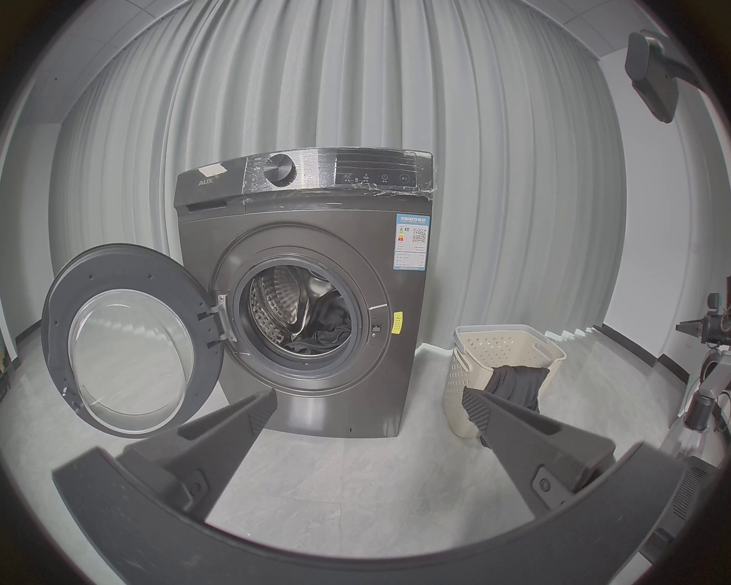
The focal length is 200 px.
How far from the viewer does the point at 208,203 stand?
34.8 cm

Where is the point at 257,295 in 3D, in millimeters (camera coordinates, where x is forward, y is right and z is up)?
(553, -321, -11)

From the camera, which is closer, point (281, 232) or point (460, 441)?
point (281, 232)

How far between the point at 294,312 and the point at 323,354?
276 mm

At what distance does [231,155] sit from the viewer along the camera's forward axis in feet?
2.459

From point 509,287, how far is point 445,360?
57.7cm

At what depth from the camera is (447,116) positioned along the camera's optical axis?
29.75 inches

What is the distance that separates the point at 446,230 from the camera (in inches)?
37.47

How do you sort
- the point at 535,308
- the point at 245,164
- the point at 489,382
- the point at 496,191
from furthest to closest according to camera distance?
the point at 535,308 → the point at 496,191 → the point at 489,382 → the point at 245,164

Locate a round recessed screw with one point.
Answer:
(542,484)

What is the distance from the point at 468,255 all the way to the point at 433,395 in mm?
696

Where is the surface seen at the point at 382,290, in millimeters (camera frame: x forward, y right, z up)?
(422, 37, 2)

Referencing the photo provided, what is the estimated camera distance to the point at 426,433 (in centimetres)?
62.1

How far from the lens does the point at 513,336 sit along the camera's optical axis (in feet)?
2.307

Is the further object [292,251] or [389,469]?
[389,469]

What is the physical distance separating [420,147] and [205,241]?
0.924m

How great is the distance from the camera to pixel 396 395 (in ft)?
1.706

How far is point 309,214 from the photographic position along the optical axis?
1.191 feet
